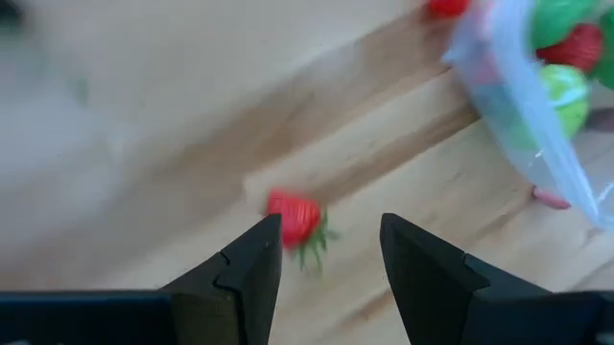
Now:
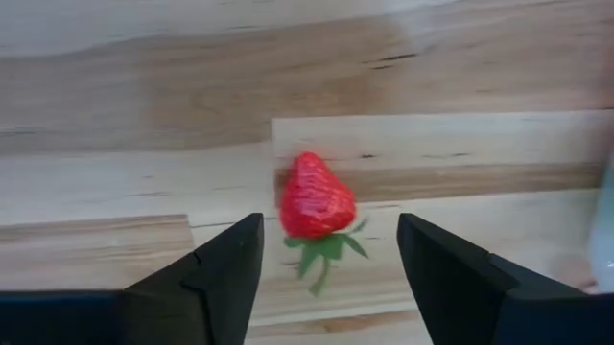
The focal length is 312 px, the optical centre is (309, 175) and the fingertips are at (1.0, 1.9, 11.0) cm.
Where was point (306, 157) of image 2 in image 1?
[274, 195]
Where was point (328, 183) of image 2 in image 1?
[293, 203]
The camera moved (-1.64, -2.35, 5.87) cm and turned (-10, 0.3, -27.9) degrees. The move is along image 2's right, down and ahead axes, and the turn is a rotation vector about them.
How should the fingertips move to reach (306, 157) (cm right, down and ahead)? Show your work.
Same point in image 1: (274, 195)
Lens distortion: small
Without the rotation = (274, 195) rotated by (10, -0.3, 27.9) degrees = (280, 123)
Shift in y = 123 - 157 = -34 px
Pixels from centre = 123 - 175 = -52 px
Depth = (focal length · move down - pixels from centre · move ahead) / shift = (312 · (-2.35) - (-52) · 5.87) / (-34) = (-733.2 - (-305.24)) / (-34) = -427.96 / (-34) = 12.6 cm
Right of the camera = (x - centre x) · depth / focal length = (306 - 309) · 12.6 / 312 = -0.1 cm
Down from the camera = (y - centre y) · depth / focal length = (157 - 175) · 12.6 / 312 = -0.7 cm
From the fingertips = (right, down, depth) - fingertips = (-0.1, -0.7, 12.6) - (1.0, 1.9, 11.0) = (-1.1, -2.6, 1.6) cm
Between the fingers? no
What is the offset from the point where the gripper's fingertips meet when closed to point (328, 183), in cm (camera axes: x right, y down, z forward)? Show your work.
Same point in image 1: (293, 203)
Lens distortion: small
Without the rotation = (293, 203) rotated by (10, -0.3, 27.9) degrees = (293, 139)
Shift in y = 139 - 183 = -44 px
Pixels from centre = 139 - 175 = -36 px
Depth = (focal length · move down - pixels from centre · move ahead) / shift = (312 · (-2.35) - (-36) · 5.87) / (-44) = (-733.2 - (-211.32)) / (-44) = -521.88 / (-44) = 11.9 cm
Right of the camera = (x - centre x) · depth / focal length = (328 - 309) · 11.9 / 312 = 0.7 cm
Down from the camera = (y - centre y) · depth / focal length = (183 - 175) · 11.9 / 312 = 0.3 cm
From the fingertips = (right, down, depth) - fingertips = (0.7, 0.3, 11.9) - (1.0, 1.9, 11.0) = (-0.3, -1.6, 0.9) cm
Between the fingers? maybe
